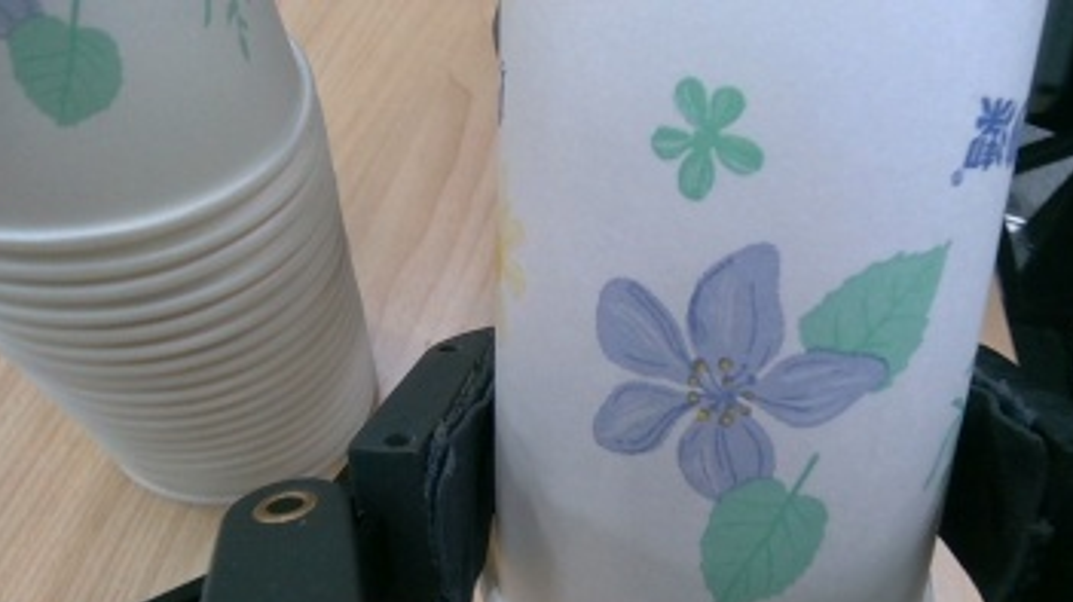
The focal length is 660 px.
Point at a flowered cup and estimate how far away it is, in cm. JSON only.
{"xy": [759, 145], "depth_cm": 5.6}
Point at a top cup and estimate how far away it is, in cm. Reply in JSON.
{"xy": [148, 90], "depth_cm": 9.0}
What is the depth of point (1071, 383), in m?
0.291
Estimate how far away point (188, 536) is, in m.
0.171
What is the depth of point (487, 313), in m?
0.228
